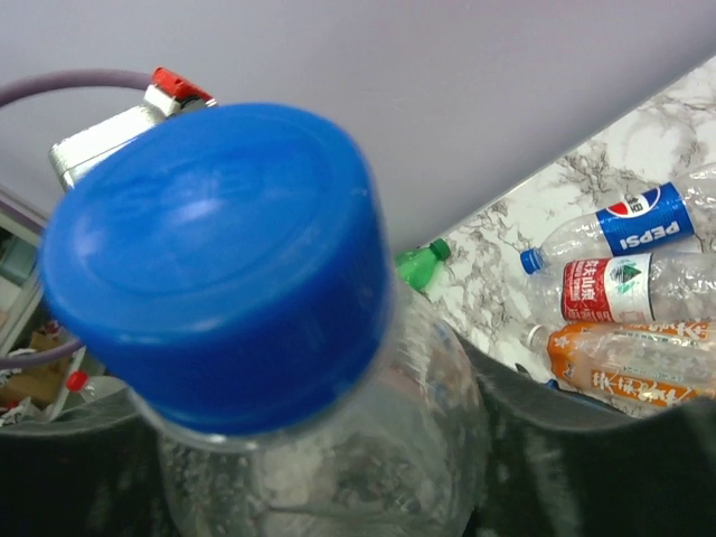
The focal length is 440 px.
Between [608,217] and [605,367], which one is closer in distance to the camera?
[605,367]

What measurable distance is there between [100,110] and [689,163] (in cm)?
72.9

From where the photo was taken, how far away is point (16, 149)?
569 millimetres

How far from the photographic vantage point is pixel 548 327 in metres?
0.489

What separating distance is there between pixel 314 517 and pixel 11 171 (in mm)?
712

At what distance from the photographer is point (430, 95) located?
60.7cm

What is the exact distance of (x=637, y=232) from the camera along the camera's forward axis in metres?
0.455

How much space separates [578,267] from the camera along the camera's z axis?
1.527 ft

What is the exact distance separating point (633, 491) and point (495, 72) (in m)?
0.654

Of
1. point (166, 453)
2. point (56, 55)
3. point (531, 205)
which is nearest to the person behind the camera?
point (166, 453)

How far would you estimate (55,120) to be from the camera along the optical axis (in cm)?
55.5

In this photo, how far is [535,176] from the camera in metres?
0.660

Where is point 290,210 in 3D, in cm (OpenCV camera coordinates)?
(-1.1, -0.9, 6.6)

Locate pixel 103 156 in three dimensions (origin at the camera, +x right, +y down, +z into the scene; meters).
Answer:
(-0.089, -0.040, 0.149)

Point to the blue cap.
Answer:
(214, 257)

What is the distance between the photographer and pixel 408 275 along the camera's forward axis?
68.1 cm

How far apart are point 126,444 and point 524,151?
717 mm

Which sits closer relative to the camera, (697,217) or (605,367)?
(605,367)
